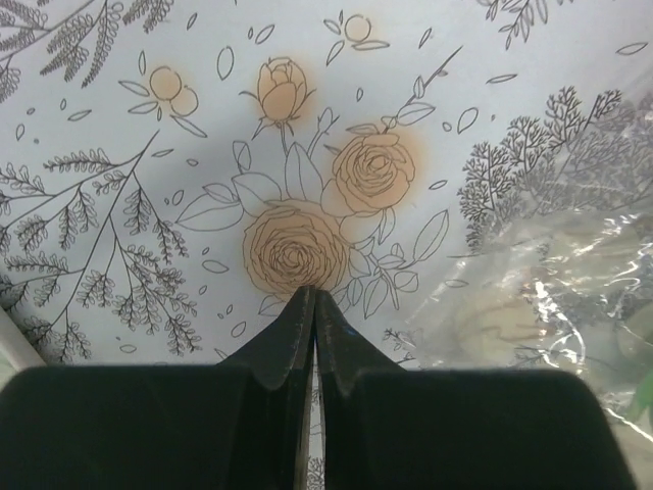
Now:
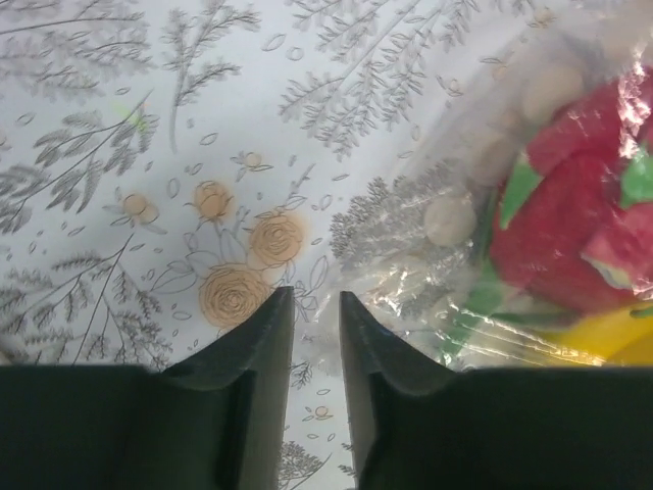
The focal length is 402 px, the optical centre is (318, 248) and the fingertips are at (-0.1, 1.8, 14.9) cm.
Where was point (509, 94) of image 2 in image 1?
out of view
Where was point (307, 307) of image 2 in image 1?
[401, 287]
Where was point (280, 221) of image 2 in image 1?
[385, 141]
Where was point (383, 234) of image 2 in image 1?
[551, 188]
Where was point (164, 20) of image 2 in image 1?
out of view
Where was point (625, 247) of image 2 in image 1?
out of view
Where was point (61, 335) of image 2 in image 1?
[53, 265]
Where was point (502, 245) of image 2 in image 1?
out of view
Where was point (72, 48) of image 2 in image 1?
out of view
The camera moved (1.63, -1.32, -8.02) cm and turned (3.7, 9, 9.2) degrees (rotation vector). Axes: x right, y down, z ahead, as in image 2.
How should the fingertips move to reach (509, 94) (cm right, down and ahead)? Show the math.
In image 1: out of view, so can't triangulate
Estimated depth ≈ 21.0 cm
Right of the camera ≈ 10.1 cm
Down from the camera ≈ -8.2 cm
From the fingertips = (right, down, depth) − fingertips = (10.1, -8.2, 21.0) − (-0.1, 1.8, 14.9) = (10.2, -10.0, 6.1) cm
Between the fingers? no
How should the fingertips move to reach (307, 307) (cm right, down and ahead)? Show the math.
In image 1: (401, 287)
Lens distortion: small
Without the rotation = (401, 287) rotated by (-3.7, -9, -9.2) degrees = (344, 304)
Shift in x = 344 − 307 = 37 px
Pixels from centre = 344 − 318 = 26 px
Depth = (focal length × move right − pixels from centre × move ahead) / shift = (402 × 1.63 − 26 × (-8.02)) / 37 = (655.26 − (-208.52)) / 37 = 863.78 / 37 = 23.3 cm
Right of the camera = (x − centre x) × depth / focal length = (307 − 318) × 23.3 / 402 = -0.6 cm
Down from the camera = (y − centre y) × depth / focal length = (307 − 248) × 23.3 / 402 = 3.4 cm
From the fingertips = (right, down, depth) − fingertips = (-0.6, 3.4, 23.3) − (-0.1, 1.8, 14.9) = (-0.5, 1.6, 8.4) cm
Between the fingers? no
